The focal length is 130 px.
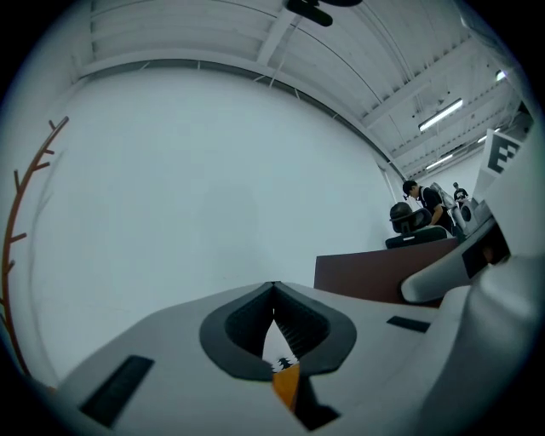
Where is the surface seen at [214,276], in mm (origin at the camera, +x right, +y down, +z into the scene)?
(-191, 191, 381)

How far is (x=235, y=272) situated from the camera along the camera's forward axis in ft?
1.364

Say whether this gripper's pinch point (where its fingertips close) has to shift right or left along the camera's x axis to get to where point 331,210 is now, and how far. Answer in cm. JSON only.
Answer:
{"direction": "right", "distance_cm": 34.3}

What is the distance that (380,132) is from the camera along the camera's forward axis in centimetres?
164.7

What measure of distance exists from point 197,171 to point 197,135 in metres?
0.208

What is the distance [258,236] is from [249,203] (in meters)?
0.135

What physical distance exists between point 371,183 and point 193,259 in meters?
1.661

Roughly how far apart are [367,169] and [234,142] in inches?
58.83

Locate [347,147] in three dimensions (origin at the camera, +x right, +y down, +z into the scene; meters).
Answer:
(0.799, -0.759, 1.168)

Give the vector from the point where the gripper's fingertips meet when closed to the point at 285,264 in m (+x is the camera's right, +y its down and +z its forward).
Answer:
(0.046, 0.135, 0.397)

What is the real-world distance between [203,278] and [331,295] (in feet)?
1.361

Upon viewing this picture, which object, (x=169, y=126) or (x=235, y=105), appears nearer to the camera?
(x=169, y=126)

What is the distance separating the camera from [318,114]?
1.149 metres

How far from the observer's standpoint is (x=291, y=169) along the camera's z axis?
677 mm

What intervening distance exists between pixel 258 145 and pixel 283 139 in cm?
21.0

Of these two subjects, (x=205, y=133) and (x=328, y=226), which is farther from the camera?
(x=328, y=226)

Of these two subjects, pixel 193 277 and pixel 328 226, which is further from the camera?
pixel 328 226

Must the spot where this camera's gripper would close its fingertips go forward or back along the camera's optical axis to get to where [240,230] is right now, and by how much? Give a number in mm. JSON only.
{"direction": "forward", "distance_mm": 356}

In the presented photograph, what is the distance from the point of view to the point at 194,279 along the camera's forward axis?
1.146ft

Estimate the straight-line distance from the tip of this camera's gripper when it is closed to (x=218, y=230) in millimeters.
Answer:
376

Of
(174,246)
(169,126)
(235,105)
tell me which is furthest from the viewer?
(235,105)

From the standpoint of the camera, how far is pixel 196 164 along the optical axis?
1.487 feet

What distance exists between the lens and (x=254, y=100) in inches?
29.15

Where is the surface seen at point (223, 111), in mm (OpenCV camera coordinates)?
(-283, -623, 593)

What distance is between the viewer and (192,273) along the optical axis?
1.152ft

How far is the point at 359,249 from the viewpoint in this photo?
74.8cm

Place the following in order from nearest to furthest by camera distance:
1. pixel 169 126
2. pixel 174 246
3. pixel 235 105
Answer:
pixel 174 246
pixel 169 126
pixel 235 105
